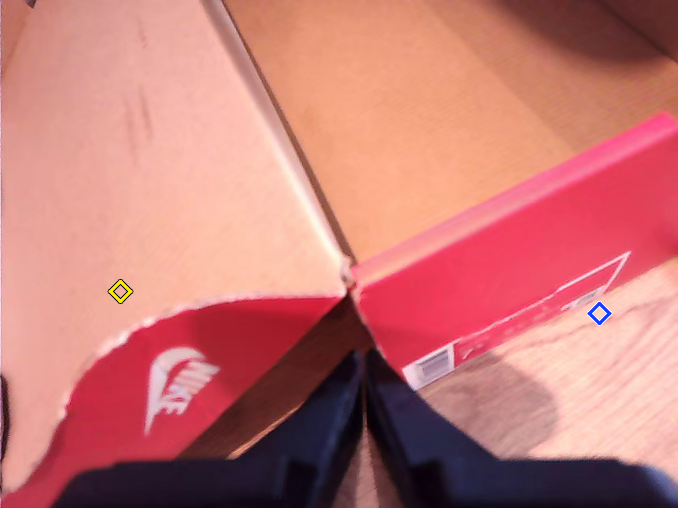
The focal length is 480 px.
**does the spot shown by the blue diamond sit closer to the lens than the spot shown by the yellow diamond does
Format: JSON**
{"answer": false}

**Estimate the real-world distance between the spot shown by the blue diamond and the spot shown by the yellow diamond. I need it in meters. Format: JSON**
{"answer_m": 0.187}

